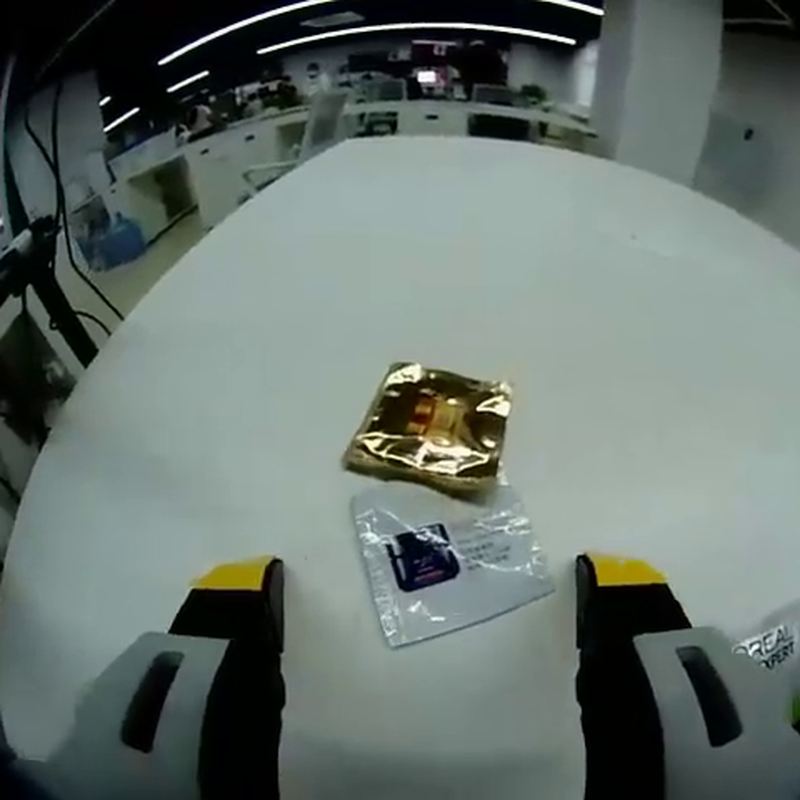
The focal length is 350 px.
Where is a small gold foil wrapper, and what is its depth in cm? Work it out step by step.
Location: (435, 425)
Edge pixels: (368, 413), (501, 441)
Apparent size = √((501 - 368)² + (441 - 413)²) = 136 px
True size ≈ 6.2 cm
Distance from the camera = focal length × true size / apparent size = 350 × 6.2 / 136 = 16.0 cm
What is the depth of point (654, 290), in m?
0.234
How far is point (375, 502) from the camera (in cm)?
13.7
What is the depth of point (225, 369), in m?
0.185
